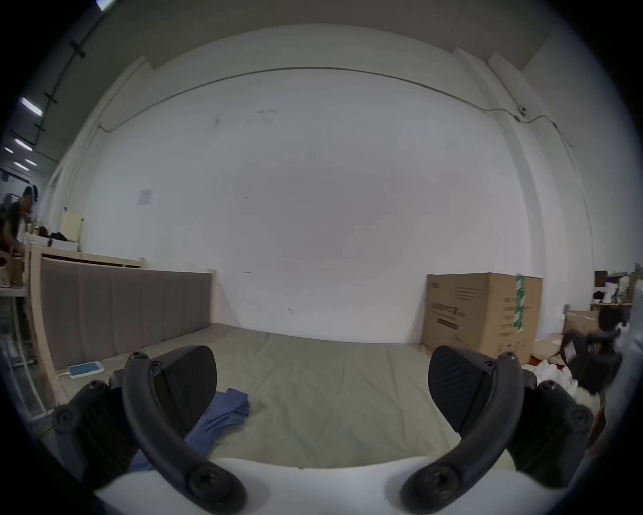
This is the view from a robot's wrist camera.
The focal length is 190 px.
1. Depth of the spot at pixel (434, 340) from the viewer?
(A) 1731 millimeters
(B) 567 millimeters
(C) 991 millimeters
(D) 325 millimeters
C
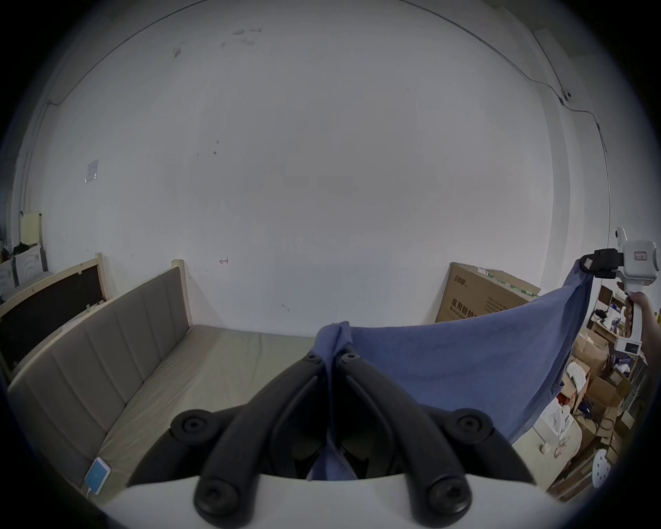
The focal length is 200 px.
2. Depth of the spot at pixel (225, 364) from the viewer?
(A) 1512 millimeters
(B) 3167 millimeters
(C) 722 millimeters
C
